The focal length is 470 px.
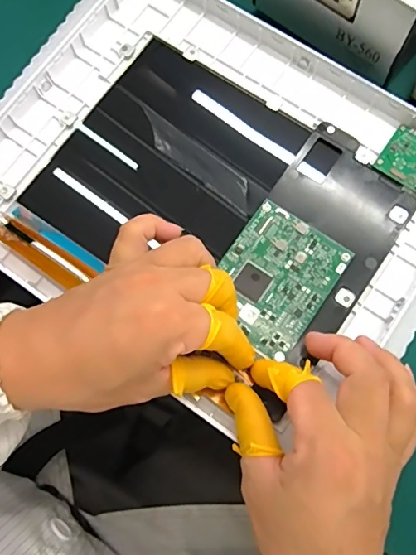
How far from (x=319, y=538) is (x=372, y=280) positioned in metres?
0.162

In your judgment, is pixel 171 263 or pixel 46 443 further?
pixel 46 443

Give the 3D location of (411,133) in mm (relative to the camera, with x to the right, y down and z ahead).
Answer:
(144, -101, 334)

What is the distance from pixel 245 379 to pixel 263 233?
9.7 centimetres

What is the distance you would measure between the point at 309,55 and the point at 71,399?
284 mm

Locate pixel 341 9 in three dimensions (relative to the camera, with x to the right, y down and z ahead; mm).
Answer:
(90, -180, 320)

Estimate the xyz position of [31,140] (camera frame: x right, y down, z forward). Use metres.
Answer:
(-0.129, -0.100, 0.349)

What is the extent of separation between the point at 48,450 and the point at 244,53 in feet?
1.298

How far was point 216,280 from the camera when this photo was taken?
25.4 centimetres

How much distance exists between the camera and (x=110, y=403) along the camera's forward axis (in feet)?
0.814

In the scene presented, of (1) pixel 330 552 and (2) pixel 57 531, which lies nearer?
(1) pixel 330 552

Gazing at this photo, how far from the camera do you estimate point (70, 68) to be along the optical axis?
1.202 feet

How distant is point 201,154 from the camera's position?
1159mm

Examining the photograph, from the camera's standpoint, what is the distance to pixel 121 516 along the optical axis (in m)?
0.440

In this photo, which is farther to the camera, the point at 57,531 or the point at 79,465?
the point at 79,465

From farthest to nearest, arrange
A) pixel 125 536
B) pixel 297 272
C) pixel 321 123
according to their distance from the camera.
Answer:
pixel 125 536 > pixel 321 123 > pixel 297 272

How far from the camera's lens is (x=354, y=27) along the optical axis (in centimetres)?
32.8

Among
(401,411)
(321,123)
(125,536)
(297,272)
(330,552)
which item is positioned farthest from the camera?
(125,536)

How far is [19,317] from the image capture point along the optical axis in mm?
250

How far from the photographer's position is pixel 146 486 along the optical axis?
532mm

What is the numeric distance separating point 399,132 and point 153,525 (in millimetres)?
394

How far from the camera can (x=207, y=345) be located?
0.240m

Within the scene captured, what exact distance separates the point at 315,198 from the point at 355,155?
0.044 metres
